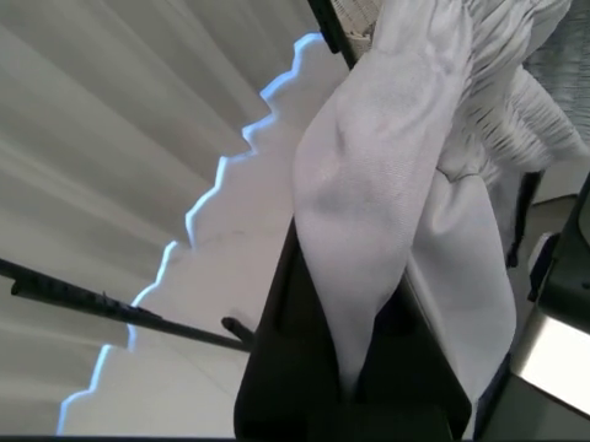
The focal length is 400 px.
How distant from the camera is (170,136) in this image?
1326mm

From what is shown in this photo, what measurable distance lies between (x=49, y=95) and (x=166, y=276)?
70.4cm

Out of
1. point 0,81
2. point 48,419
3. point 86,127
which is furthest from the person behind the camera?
point 48,419

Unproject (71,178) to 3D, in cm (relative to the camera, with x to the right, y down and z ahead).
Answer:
(-63.5, -12.1, 113.1)

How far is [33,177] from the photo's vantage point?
1066 mm

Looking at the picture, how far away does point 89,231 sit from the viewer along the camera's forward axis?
48.56 inches

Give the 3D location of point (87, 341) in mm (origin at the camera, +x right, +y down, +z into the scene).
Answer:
(-685, 401, 1312)

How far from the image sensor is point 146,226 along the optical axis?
4.497 feet

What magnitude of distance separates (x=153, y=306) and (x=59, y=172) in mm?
562

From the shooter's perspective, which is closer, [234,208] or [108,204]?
[108,204]

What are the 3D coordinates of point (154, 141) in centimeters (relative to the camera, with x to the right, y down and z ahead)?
(-45.4, -25.5, 128.8)

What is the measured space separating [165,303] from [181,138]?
0.58 m

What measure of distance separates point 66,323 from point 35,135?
58.7cm

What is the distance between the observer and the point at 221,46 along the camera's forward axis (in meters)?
1.34

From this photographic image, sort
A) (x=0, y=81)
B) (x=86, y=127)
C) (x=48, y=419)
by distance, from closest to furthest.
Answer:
(x=0, y=81)
(x=86, y=127)
(x=48, y=419)

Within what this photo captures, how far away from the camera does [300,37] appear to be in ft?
5.26

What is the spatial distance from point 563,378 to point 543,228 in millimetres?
556

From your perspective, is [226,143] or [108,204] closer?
[108,204]

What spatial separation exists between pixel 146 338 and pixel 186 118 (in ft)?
2.50

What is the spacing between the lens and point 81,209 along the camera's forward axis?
3.919ft

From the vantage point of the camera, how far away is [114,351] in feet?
4.56

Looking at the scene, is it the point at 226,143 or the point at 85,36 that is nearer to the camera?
the point at 85,36

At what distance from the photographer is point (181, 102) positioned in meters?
1.30
